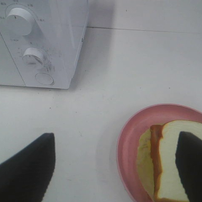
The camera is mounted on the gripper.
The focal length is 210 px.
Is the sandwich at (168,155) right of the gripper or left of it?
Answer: right
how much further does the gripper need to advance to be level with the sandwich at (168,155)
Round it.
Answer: roughly 17cm
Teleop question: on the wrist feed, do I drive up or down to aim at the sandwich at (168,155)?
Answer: down
